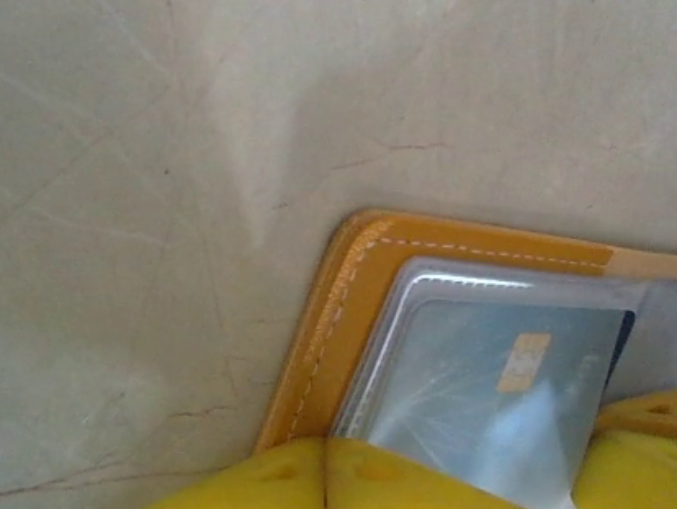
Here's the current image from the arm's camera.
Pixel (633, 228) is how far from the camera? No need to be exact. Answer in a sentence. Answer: The camera is 12 cm from pixel (633, 228).
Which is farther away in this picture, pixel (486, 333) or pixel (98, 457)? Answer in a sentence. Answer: Pixel (486, 333) is more distant.
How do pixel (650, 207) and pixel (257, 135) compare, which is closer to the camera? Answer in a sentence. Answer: Pixel (257, 135) is in front.
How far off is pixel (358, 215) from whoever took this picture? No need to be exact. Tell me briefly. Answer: Maybe 8 cm.
